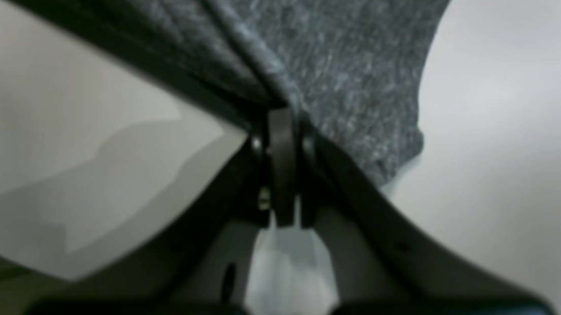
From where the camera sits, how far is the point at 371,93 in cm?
12.2

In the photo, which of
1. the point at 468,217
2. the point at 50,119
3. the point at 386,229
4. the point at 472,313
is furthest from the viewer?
the point at 468,217

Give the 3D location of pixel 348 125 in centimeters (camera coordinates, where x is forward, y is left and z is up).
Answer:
(12.1, -3.0, 1.4)

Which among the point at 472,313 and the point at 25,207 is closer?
the point at 472,313

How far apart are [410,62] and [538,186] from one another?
4.46 inches

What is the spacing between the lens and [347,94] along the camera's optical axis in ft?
0.399

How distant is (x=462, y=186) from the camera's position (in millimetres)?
144

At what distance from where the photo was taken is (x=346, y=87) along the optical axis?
0.122m

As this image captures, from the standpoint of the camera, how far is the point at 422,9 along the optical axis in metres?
0.126

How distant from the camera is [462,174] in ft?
0.468

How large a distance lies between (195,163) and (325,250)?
7.2 cm

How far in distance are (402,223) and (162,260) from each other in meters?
0.052

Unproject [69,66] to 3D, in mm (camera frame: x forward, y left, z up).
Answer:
(107, 80, 35)

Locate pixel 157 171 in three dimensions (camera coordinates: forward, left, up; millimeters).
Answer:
(116, 50, -6)

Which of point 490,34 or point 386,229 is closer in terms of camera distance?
point 386,229

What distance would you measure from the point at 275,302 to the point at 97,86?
119mm

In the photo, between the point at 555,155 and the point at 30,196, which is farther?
the point at 555,155

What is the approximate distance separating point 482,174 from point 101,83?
0.187 m

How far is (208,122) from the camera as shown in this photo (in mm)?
117

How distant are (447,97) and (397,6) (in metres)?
0.051

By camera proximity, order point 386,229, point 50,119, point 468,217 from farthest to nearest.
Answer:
1. point 468,217
2. point 50,119
3. point 386,229

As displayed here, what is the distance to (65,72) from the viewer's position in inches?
4.23

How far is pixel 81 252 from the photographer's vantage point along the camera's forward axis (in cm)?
11.5
